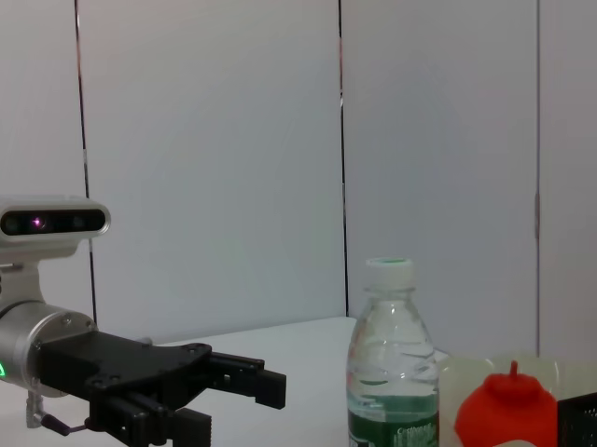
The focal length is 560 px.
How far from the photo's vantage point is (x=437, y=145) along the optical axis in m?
0.735

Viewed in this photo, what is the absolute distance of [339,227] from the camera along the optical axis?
3.126ft

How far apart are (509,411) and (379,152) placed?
49.2 cm

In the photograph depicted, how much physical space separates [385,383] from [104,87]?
623 millimetres

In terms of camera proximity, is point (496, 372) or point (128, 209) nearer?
point (496, 372)

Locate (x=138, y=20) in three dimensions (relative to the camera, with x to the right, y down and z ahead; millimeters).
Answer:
(-235, -288, 806)

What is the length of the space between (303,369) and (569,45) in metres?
0.460

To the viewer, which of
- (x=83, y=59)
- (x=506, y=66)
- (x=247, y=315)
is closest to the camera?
(x=506, y=66)

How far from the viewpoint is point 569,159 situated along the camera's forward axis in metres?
0.557

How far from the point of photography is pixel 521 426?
1.386 feet

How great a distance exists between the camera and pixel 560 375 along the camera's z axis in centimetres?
52.6

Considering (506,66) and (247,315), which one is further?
(247,315)

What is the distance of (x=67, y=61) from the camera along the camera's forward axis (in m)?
0.770

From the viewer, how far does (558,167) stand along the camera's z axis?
1.868 ft

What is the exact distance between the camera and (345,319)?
944 mm

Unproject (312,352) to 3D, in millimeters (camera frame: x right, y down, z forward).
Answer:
(11, 174, 768)

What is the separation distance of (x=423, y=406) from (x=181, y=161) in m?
0.593

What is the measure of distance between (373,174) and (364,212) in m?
0.067

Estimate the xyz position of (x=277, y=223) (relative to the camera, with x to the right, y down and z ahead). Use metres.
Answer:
(-0.044, -0.001, 0.909)

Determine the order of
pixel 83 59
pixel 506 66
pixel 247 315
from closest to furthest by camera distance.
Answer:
pixel 506 66, pixel 83 59, pixel 247 315

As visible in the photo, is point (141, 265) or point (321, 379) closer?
point (321, 379)

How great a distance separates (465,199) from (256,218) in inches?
13.38

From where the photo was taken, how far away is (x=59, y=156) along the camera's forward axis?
0.776 metres
